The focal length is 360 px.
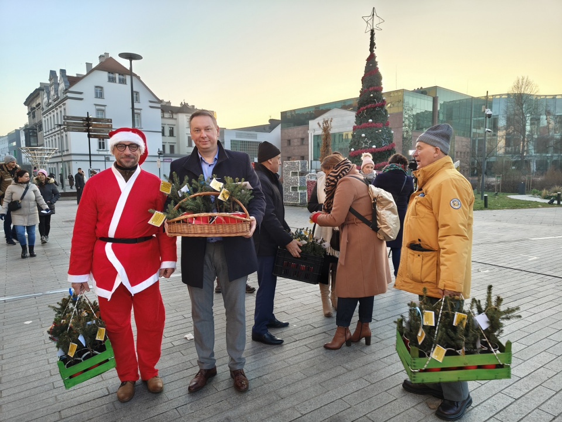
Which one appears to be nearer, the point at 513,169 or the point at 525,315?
the point at 525,315

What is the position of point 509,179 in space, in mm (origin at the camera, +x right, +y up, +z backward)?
(19662, 2694, -31328)

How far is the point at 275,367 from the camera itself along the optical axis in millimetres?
3375

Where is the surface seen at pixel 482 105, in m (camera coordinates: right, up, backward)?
(26.39, 13.83, -47.66)

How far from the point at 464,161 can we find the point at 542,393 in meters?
42.5

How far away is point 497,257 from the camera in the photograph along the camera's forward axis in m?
7.73

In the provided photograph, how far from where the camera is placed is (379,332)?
412cm

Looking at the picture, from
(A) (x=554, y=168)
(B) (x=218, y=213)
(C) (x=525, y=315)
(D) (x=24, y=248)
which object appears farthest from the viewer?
(A) (x=554, y=168)

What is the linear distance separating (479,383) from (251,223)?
94.4 inches

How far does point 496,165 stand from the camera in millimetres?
34031

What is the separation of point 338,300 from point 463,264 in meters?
1.53

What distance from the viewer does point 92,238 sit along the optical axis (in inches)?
110

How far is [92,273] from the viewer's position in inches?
111

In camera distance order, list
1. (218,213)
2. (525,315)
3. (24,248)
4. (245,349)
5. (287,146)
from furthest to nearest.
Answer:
(287,146), (24,248), (525,315), (245,349), (218,213)

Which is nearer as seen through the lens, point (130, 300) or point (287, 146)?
point (130, 300)

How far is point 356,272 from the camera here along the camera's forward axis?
3.56m

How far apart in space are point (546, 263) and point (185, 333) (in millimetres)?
7088

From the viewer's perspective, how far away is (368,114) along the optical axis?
17906 millimetres

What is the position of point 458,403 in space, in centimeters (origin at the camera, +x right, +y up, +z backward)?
(129, -140, -265)

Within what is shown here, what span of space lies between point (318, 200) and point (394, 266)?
1831 mm

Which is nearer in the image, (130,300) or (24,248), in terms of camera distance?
(130,300)

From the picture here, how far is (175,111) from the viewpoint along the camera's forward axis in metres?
62.8

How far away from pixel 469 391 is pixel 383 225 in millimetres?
1526
